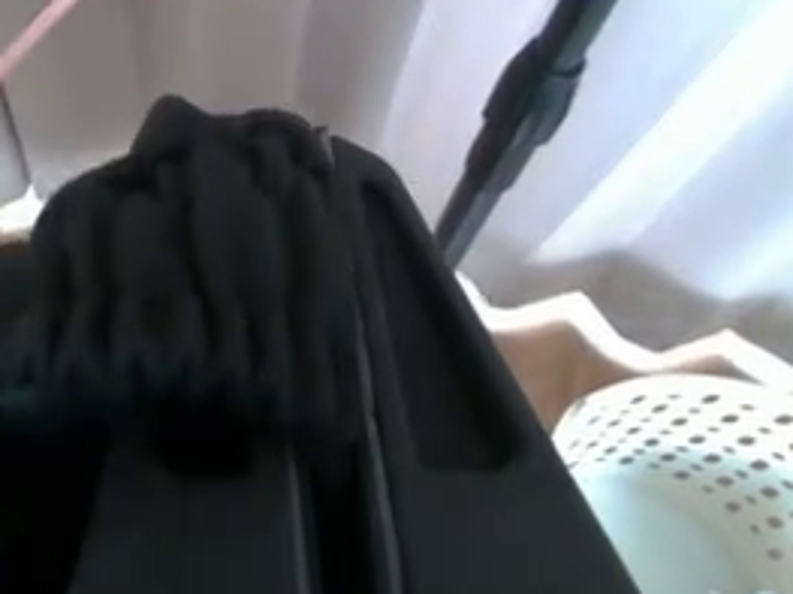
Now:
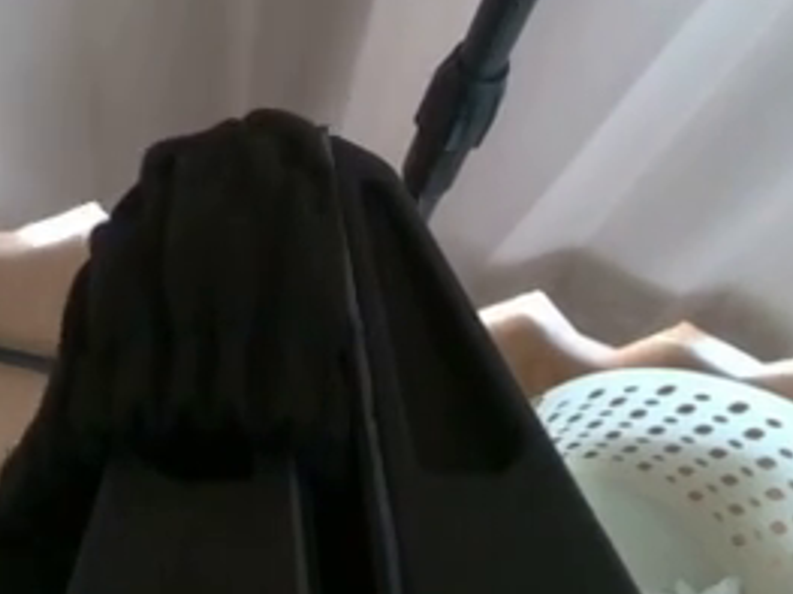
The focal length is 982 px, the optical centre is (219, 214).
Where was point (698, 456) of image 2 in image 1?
[738, 468]
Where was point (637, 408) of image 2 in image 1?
[679, 416]
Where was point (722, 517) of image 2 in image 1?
[759, 530]
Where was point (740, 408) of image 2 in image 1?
[785, 420]
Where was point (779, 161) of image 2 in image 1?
out of view
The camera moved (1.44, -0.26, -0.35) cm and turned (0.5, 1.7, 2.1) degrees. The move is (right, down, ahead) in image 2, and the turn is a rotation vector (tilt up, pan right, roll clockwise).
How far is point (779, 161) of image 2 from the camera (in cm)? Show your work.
In image 1: out of view, so can't triangulate
Depth: about 88.5 cm
